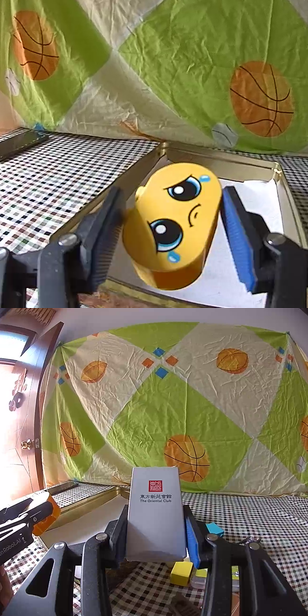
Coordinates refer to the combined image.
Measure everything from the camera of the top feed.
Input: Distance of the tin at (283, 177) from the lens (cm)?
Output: I'd estimate 29.9 centimetres.
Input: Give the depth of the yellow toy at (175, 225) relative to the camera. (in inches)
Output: Its depth is about 4.0 inches.
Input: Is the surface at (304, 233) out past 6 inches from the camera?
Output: Yes
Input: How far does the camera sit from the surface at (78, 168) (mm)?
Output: I'd estimate 395 millimetres.
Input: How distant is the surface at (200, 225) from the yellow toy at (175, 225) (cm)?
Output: About 1.0 centimetres apart.
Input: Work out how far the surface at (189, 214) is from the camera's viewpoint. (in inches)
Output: The camera is 4.1 inches from the surface at (189, 214).
